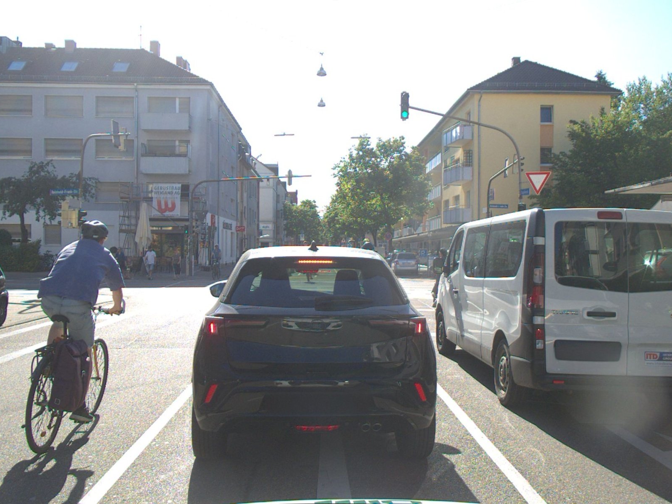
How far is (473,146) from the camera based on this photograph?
4740 cm

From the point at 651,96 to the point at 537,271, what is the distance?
48600 mm

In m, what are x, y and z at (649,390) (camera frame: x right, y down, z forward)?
(2.88, 1.21, 6.25)

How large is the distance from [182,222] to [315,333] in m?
43.4

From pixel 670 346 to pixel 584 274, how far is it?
101 cm

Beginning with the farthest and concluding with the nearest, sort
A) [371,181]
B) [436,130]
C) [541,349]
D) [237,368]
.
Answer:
1. [436,130]
2. [371,181]
3. [541,349]
4. [237,368]

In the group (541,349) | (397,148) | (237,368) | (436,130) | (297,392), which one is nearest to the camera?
(297,392)

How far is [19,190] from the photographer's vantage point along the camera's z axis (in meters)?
38.5

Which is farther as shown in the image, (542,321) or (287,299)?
(542,321)

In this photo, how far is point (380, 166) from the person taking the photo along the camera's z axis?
189 feet

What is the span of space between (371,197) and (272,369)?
5391 cm

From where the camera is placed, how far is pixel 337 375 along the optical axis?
14.7 ft

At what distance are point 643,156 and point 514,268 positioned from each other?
132 ft

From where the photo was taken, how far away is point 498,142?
47209mm

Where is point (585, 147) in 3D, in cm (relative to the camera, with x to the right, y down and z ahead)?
(1477, -593, 4024)

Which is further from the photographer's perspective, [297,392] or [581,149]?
[581,149]

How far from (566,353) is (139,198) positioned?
41.0 metres

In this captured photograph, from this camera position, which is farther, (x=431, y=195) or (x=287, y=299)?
(x=431, y=195)

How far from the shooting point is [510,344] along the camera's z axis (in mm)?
7055

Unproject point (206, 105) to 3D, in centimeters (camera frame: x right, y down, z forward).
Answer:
(-895, -966, 4671)

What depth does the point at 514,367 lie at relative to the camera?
688cm

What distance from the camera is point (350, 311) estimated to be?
461 cm

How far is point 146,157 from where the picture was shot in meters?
45.2
